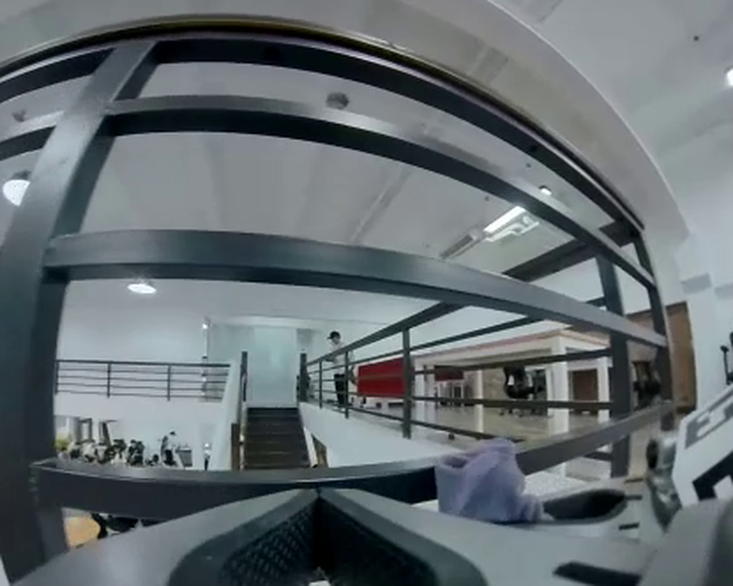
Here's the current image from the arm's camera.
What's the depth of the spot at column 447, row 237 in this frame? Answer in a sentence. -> The camera is separated from the spot at column 447, row 237 by 19.8 ft.
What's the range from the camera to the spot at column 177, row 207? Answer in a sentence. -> In camera coordinates, the spot at column 177, row 207 has a depth of 14.6 ft.
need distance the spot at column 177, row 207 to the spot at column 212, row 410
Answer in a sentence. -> The spot at column 177, row 207 and the spot at column 212, row 410 sit about 14.8 ft from each other.
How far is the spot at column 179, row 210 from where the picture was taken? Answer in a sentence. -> In this image, the depth of the spot at column 179, row 210 is roughly 15.0 ft.
